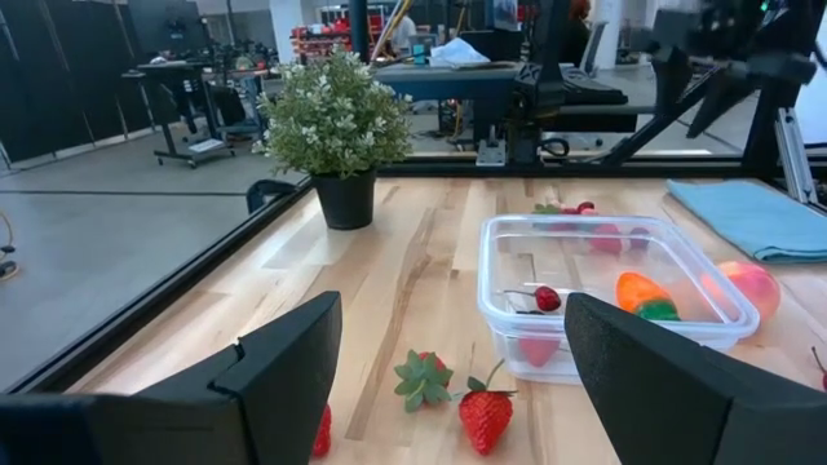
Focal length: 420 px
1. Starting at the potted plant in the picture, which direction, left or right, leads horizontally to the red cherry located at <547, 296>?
right
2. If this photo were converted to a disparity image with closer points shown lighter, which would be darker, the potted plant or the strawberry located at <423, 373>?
the potted plant
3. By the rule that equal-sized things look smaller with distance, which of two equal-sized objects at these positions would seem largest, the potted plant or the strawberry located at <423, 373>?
the strawberry
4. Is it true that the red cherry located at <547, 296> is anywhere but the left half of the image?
yes
